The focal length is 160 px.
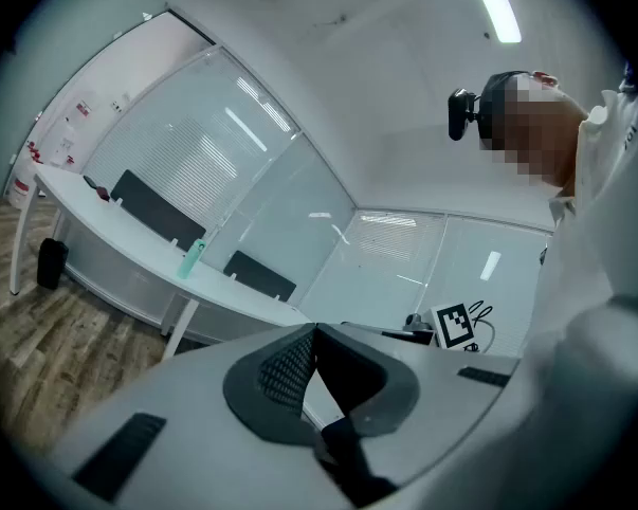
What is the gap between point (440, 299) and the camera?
1.12m

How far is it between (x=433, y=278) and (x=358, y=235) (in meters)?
1.03

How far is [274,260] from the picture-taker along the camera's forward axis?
1626 mm

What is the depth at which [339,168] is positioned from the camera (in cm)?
187.1

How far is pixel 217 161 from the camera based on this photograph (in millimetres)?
1061

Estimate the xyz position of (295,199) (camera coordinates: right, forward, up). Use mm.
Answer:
(-245, 1615, 587)

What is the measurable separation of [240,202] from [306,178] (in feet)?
2.49

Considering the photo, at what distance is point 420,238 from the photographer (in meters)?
1.47

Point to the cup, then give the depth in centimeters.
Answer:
[195, 259], 71.3 centimeters

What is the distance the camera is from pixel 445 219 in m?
1.37

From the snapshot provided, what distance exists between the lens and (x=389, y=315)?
1.31 m

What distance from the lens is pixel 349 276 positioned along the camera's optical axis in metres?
1.77

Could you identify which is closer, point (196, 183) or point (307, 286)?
point (196, 183)

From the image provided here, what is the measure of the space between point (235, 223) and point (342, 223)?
4.465ft

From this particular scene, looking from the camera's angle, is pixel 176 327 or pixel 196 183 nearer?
pixel 176 327

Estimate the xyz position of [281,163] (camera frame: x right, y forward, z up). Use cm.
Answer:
(-36.7, 142.2, 91.0)

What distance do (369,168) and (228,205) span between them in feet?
6.91

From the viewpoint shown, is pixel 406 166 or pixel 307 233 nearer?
pixel 307 233
